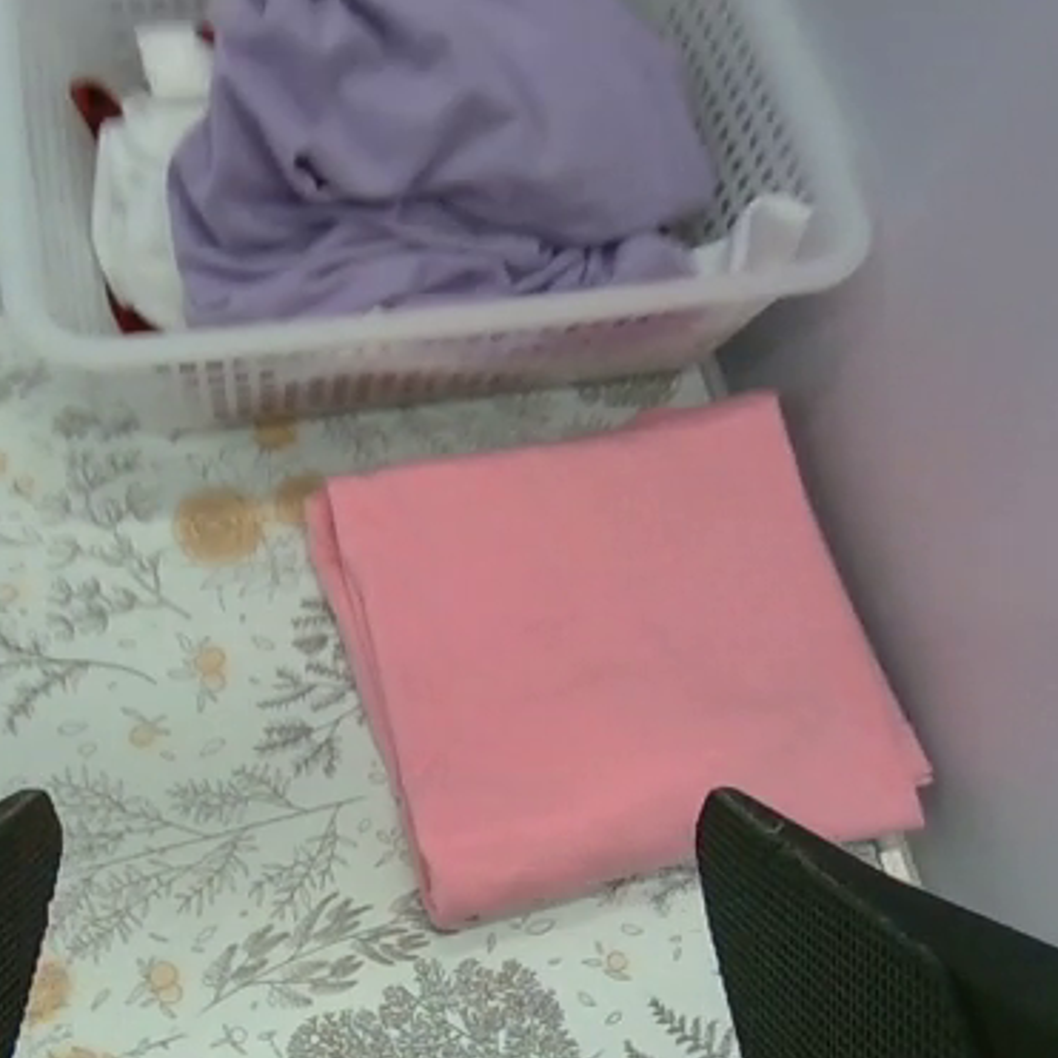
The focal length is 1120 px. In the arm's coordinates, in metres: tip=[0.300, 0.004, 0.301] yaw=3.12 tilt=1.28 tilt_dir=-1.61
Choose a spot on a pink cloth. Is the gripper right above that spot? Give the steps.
Pink cloth: pixel (603, 628)
Spot straight below the gripper: (344, 1035)
Error right in the picture ≈ 0.104 m
Error up in the picture ≈ 0.158 m
Picture right, in the arm's axes = (cos(yaw), sin(yaw)) = (cos(3.12), sin(3.12)) = (-1.000, 0.022)
Picture up, in the arm's axes = (-sin(yaw), cos(yaw)) = (-0.022, -1.000)
Move = error right × picture right + error up × picture up = 0.104 × (-1.000, 0.022) + 0.158 × (-0.022, -1.000) = (-0.107, -0.156) m
Target = tip + move = (0.300, 0.004) + (-0.107, -0.156) = (0.193, -0.152) m
Distance to move = √((-0.107)² + (-0.156)²) = 0.189 m
Lined up (within 0.02 m)? 0.189 ≥ 0.02, so no
